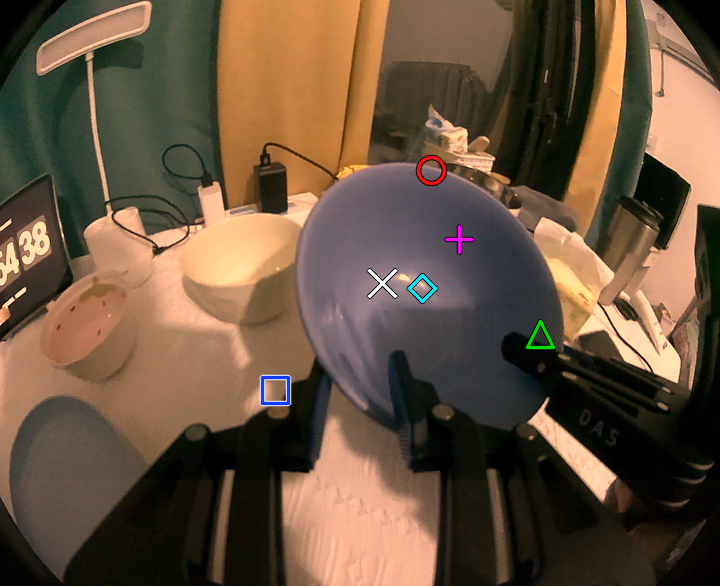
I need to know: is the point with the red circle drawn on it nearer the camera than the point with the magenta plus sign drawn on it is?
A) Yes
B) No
A
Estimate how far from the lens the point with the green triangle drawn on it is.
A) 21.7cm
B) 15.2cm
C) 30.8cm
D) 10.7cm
B
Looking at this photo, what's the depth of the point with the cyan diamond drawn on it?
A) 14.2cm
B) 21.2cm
B
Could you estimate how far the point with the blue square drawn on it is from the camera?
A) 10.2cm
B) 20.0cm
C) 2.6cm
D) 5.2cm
B
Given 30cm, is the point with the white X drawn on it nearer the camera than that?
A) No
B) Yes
B
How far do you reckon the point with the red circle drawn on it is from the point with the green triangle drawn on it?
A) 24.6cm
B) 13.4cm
B
